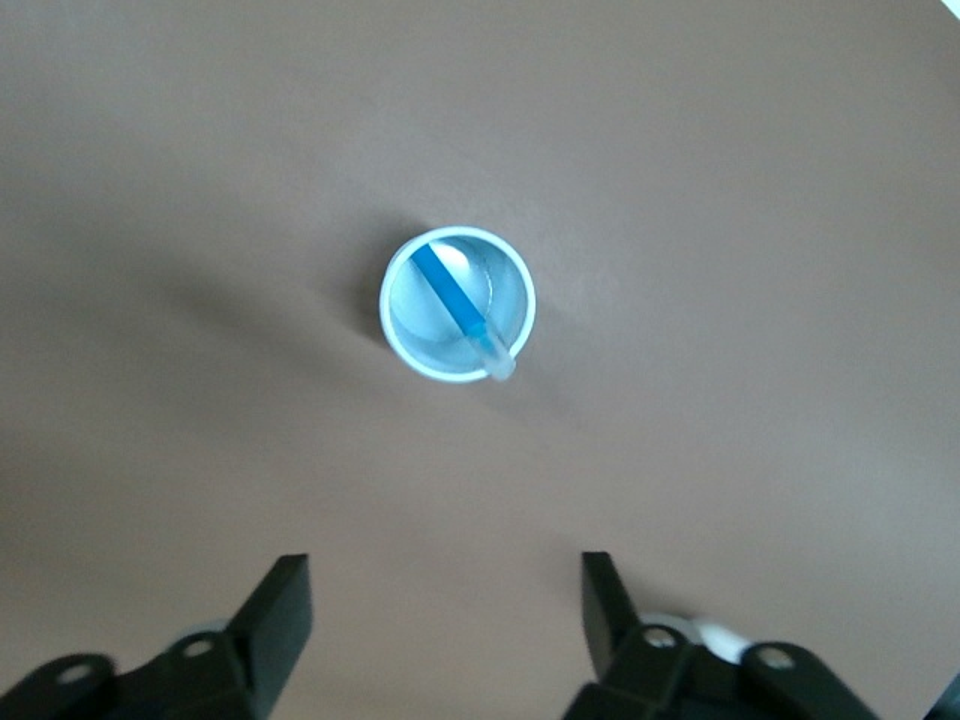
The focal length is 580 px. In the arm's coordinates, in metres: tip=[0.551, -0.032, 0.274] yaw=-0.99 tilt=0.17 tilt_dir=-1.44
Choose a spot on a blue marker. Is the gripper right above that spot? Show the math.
Blue marker: at (482, 333)
Where the gripper would land: (408, 373)
Error right in the picture ≈ 0.040 m
Error up in the picture ≈ 0.042 m
Picture right, in the arm's axes = (cos(yaw), sin(yaw)) = (cos(-0.99), sin(-0.99)) = (0.549, -0.836)
Picture up, in the arm's axes = (-sin(yaw), cos(yaw)) = (0.836, 0.549)
Move = error right × picture right + error up × picture up = 0.040 × (0.549, -0.836) + 0.042 × (0.836, 0.549) = (0.057, -0.010) m
New position = tip + move = (0.551, -0.032) + (0.057, -0.010) = (0.608, -0.042) m
Length of the move = √(0.057² + (-0.010)²) = 0.058 m
Lined up (within 0.02 m)? 0.058 ≥ 0.02, so no
